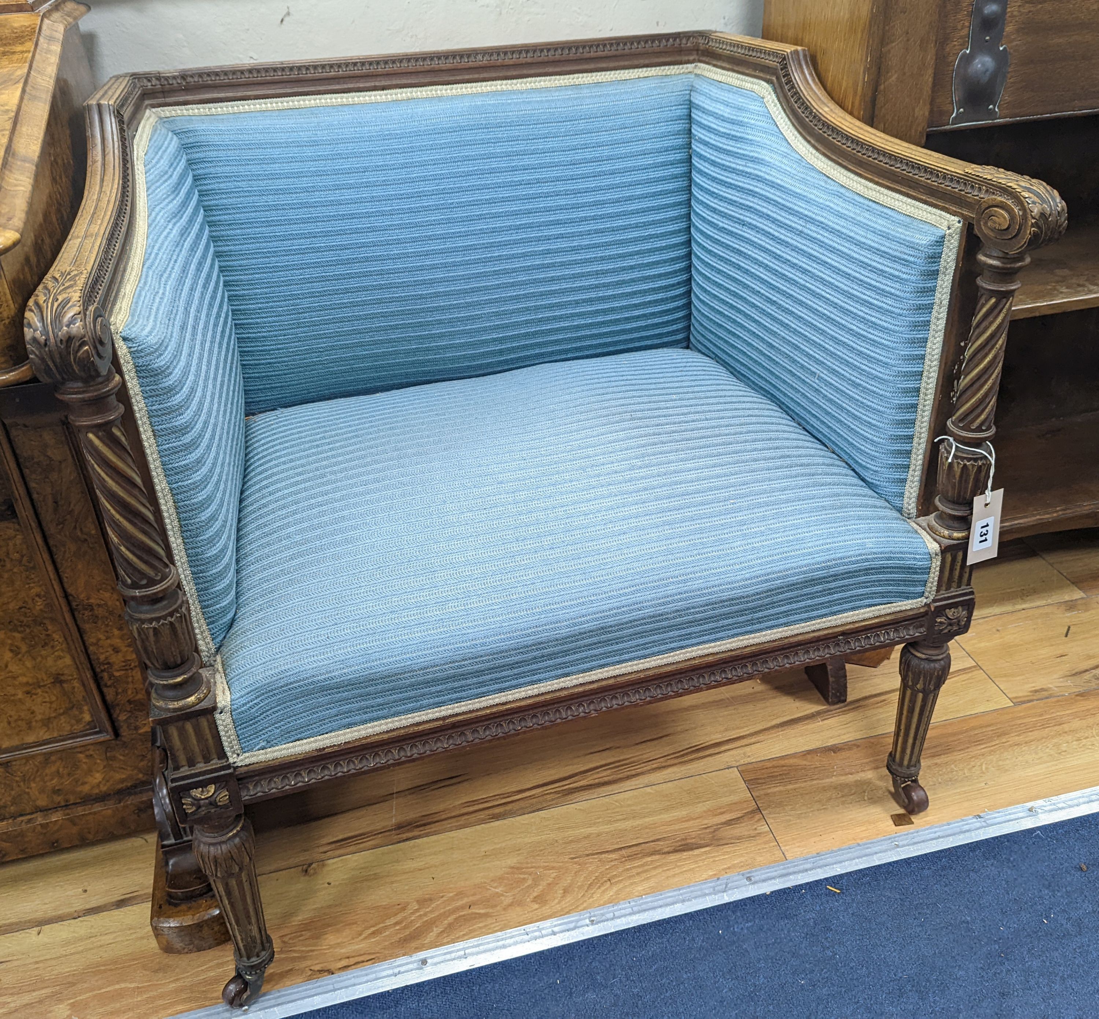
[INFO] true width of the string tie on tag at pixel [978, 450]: 4 centimeters.
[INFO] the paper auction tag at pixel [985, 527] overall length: 6 centimeters.
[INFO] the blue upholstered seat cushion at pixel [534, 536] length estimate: 52 centimeters.
